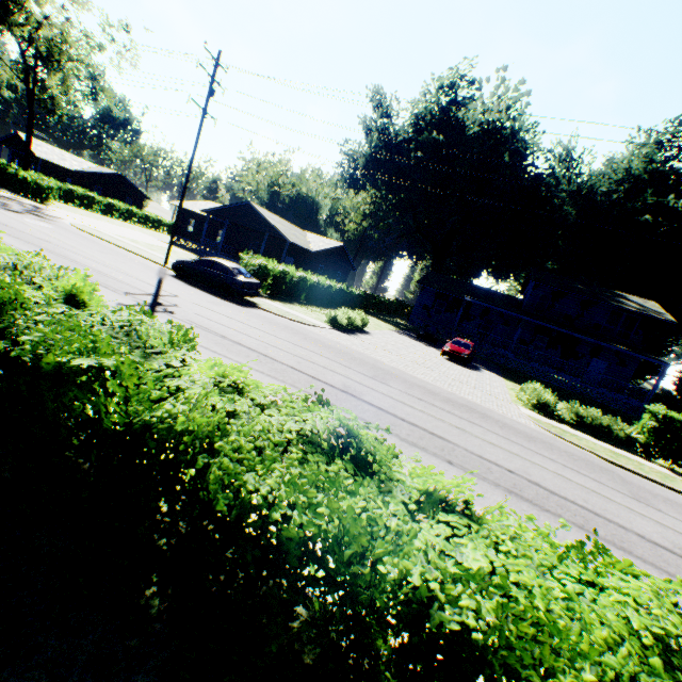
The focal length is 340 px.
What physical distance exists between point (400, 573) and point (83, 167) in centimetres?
6894

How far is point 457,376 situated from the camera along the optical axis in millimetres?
18812

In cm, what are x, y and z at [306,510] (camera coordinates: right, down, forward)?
(-19, 93, 187)

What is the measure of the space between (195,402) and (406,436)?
20.9ft

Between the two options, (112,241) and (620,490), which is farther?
(112,241)

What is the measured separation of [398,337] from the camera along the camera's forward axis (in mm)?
27703

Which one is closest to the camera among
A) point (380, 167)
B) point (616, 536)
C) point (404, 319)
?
point (616, 536)

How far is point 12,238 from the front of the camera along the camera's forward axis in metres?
13.5

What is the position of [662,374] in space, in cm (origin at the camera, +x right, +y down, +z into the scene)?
(2380, 249, 2527)

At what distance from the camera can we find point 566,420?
1562cm

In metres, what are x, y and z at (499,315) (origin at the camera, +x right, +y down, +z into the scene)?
(15.75, -2.49, 33.94)

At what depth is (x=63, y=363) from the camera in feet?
8.52

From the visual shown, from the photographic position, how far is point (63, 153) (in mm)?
50406

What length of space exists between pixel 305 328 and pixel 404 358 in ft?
18.6

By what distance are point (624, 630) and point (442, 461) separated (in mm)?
5643

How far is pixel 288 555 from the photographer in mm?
1819

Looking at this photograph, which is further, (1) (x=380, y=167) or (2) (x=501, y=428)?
(1) (x=380, y=167)

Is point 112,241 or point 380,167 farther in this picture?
point 380,167

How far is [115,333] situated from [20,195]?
41.5 m

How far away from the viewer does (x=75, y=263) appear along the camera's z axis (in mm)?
13008

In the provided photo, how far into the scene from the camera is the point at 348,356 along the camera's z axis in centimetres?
1395

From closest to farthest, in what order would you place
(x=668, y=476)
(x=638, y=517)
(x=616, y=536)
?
(x=616, y=536) < (x=638, y=517) < (x=668, y=476)

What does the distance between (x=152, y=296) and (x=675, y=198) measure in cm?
5696
